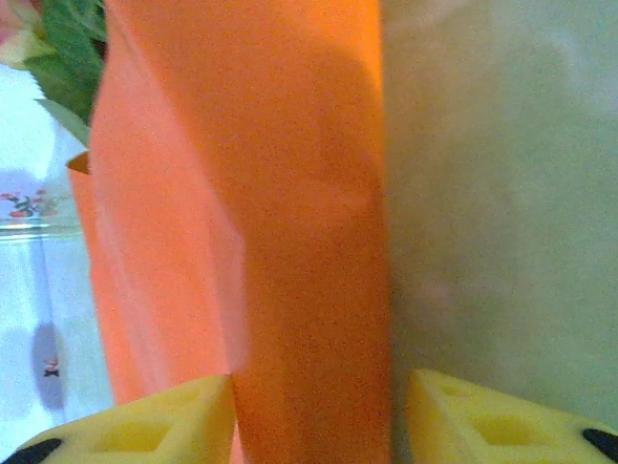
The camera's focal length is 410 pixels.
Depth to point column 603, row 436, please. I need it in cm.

6.1 cm.

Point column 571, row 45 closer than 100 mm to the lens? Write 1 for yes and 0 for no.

1

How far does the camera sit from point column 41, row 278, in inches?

27.1 in.

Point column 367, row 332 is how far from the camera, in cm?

10.1 cm.

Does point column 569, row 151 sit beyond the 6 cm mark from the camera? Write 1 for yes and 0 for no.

1

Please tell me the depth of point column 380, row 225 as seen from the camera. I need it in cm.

10.0 cm.

